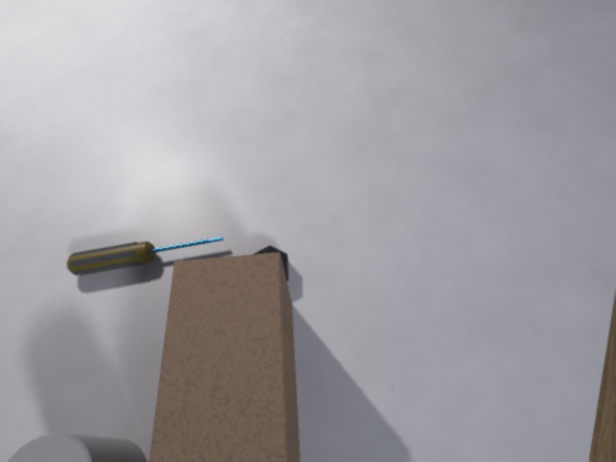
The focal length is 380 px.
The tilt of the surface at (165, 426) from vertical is 90°.
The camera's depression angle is 59°.
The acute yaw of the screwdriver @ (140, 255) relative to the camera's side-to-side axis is 10°.
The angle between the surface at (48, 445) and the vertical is 90°.
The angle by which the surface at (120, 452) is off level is 90°.
